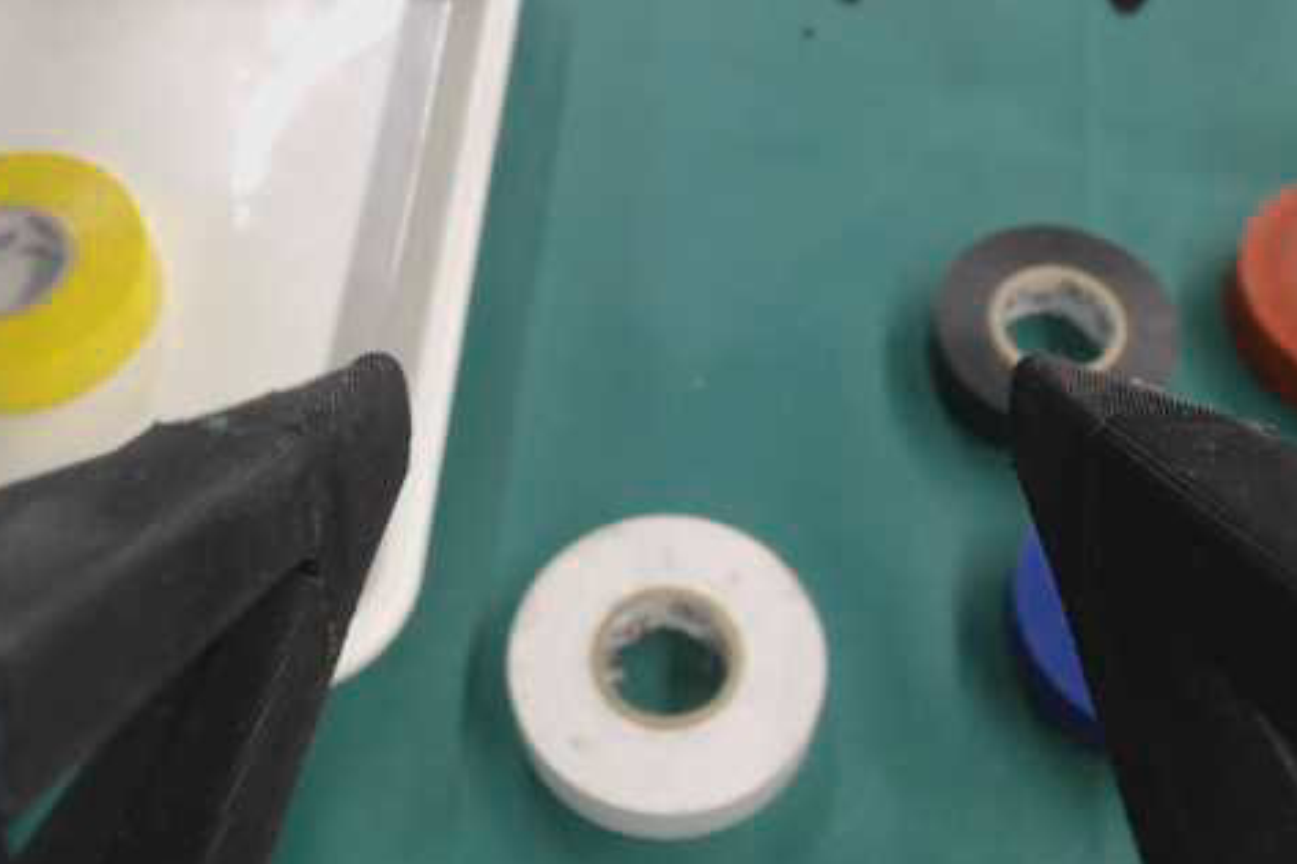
The white roll seen at x=651, y=774 measures 3.0 inches across.
When the white roll seen at x=651, y=774 and the black tape roll seen at x=1079, y=278 are compared by distance to the camera, the closer is the white roll.
The yellow tape roll seen at x=12, y=278 is at a depth of 18.5 inches.
